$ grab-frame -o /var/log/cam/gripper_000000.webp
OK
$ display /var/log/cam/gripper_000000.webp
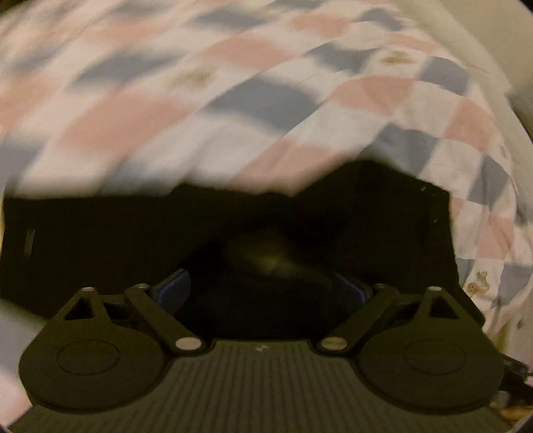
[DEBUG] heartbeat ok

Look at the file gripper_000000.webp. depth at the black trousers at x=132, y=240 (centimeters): 24.6
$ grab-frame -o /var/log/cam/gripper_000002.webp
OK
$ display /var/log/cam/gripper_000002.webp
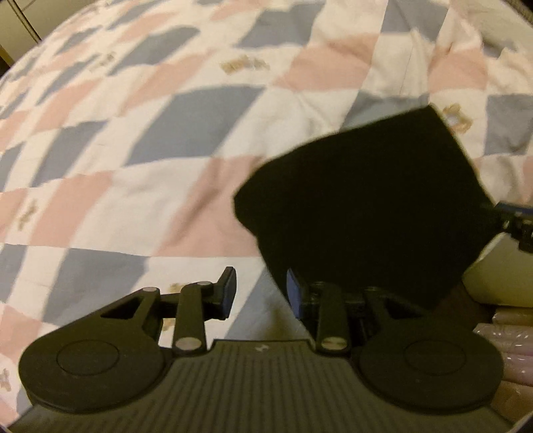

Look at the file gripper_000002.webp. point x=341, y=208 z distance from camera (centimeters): 23.3
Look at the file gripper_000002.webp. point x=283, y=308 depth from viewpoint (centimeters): 21.5
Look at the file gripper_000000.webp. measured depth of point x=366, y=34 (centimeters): 44.9
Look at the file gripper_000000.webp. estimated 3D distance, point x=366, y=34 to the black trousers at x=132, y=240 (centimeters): 64.1
